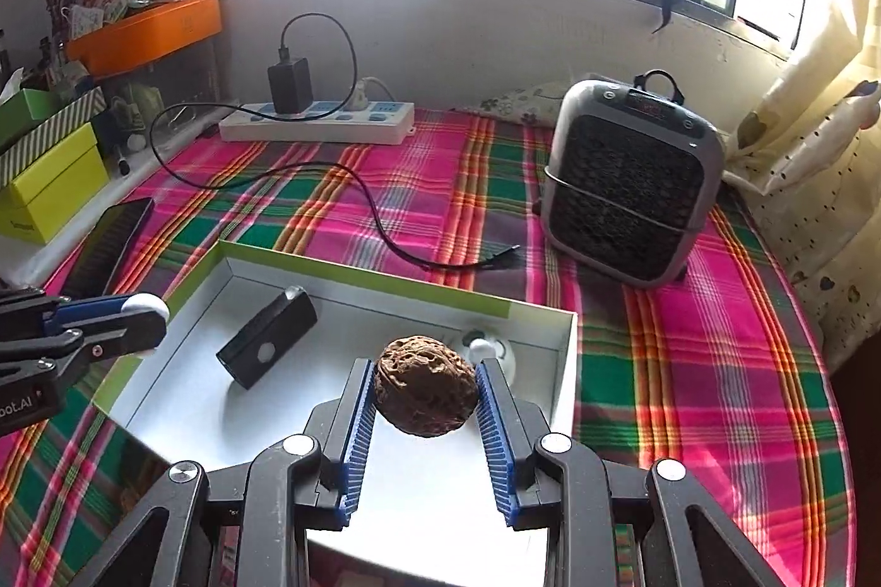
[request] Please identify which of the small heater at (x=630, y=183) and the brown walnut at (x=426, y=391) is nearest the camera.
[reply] The brown walnut.
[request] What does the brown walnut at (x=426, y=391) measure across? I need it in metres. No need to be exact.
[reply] About 0.03 m.
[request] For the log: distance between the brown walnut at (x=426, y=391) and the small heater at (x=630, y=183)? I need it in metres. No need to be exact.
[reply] About 0.19 m.
